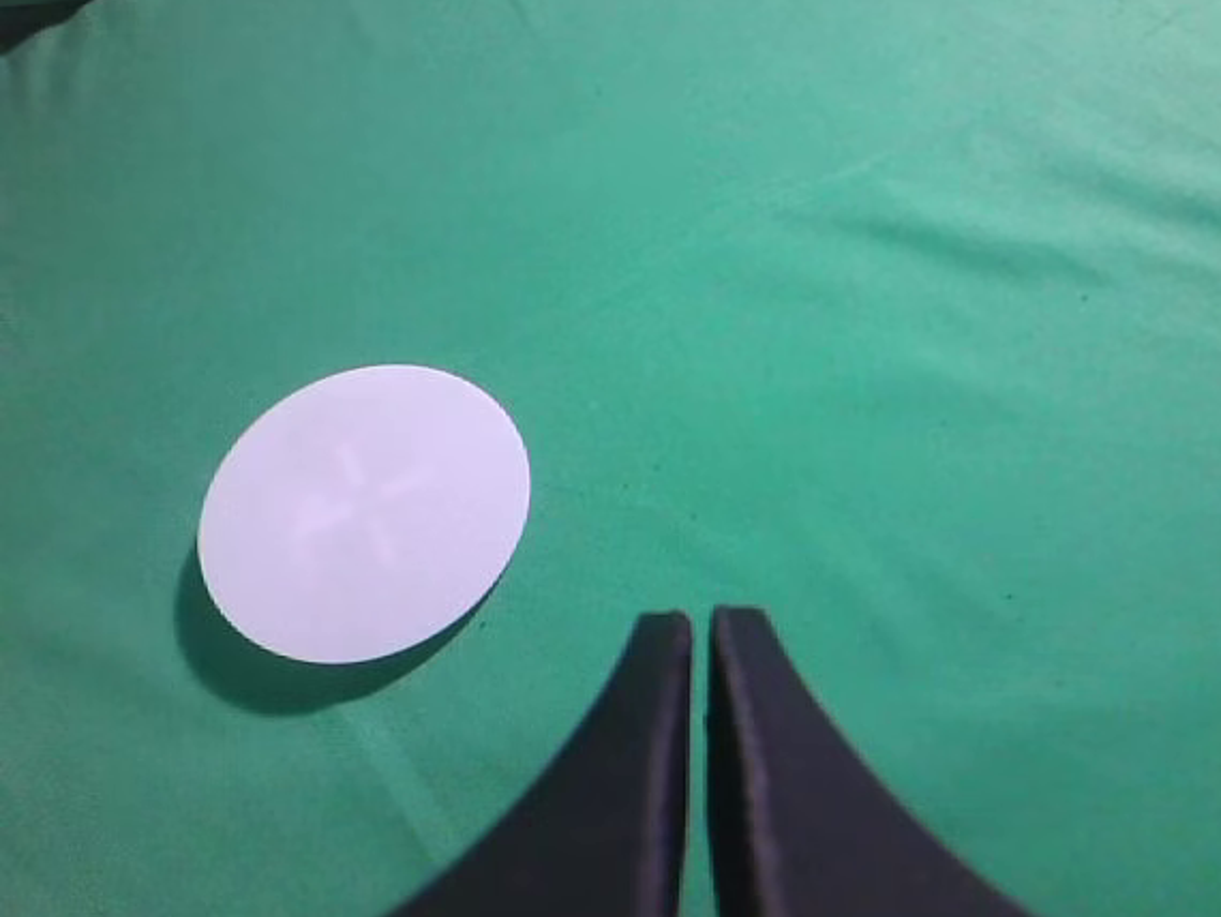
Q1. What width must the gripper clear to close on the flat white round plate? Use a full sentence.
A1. A grasp on the flat white round plate requires a jaw opening of about 118 mm.

